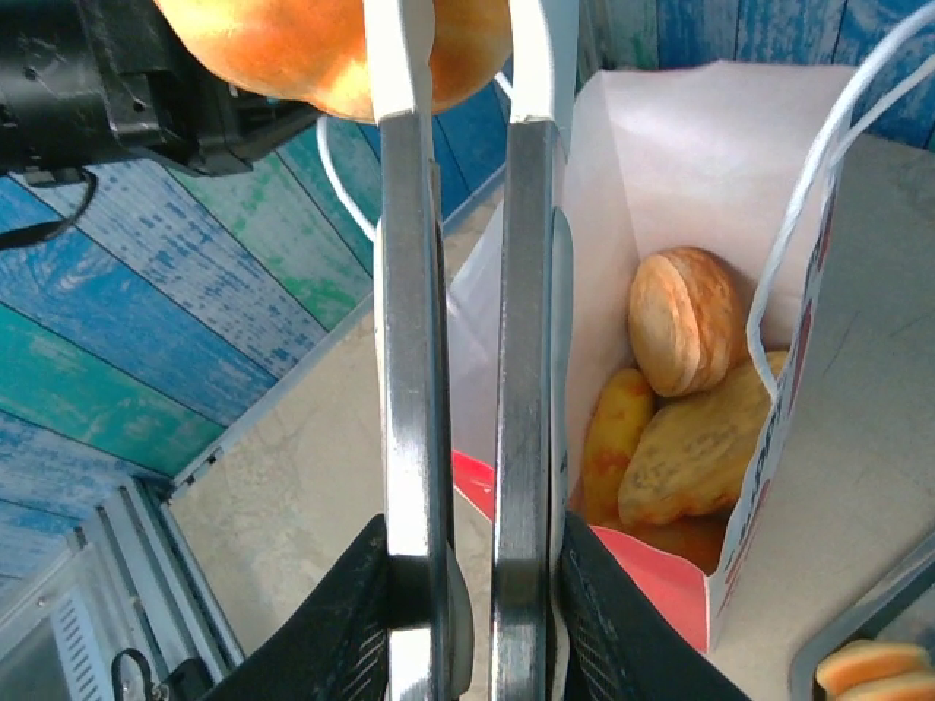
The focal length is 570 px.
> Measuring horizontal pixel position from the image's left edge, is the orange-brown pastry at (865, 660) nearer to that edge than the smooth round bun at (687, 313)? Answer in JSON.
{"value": "no"}
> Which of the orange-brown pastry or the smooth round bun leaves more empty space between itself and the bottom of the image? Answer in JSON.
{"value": "the smooth round bun"}
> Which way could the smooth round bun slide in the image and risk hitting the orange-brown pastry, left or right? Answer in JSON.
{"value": "right"}
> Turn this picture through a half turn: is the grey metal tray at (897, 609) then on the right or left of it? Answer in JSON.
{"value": "left"}
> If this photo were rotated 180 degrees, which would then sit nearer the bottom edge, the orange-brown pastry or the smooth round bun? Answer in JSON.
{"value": "the smooth round bun"}
